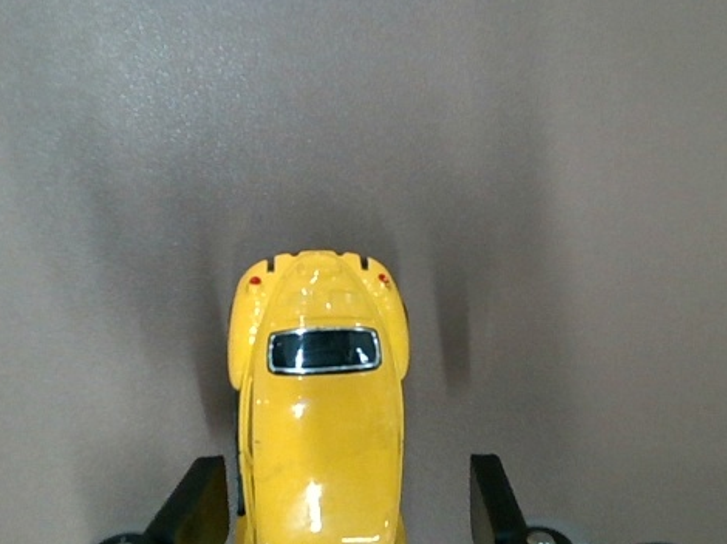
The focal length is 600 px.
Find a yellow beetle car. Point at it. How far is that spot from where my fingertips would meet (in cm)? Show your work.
Where the fingertips would meet: at (349, 476), depth ≈ 16.4 cm
Yellow beetle car: at (317, 340), depth ≈ 14.6 cm
Ahead = object depth - fingertip depth = 14.6 - 16.4 = -1.8 cm
Right of the fingertips ≈ -0.6 cm
Down from the fingertips ≈ -4.0 cm
Distance = sqrt(ahead^2 + right^2 + down^2) = sqrt((-1.8)^2 + (-0.6)^2 + (-4.0)^2) = 4.4 cm
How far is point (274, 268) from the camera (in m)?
0.156
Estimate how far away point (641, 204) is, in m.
0.188
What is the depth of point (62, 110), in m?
0.156
